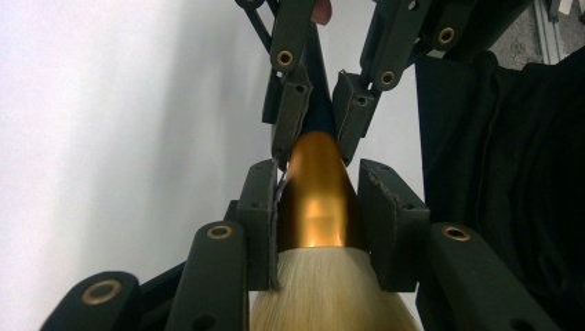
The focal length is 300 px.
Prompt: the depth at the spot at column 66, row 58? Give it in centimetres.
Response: About 19.7 cm from the camera.

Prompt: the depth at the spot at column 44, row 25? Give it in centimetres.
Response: About 20.1 cm from the camera.

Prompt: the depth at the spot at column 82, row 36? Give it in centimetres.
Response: About 20.2 cm from the camera.

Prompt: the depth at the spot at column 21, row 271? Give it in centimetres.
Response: About 16.8 cm from the camera.

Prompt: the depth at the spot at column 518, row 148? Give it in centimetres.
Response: About 28.9 cm from the camera.

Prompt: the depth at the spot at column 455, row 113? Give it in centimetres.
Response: About 32.1 cm from the camera.

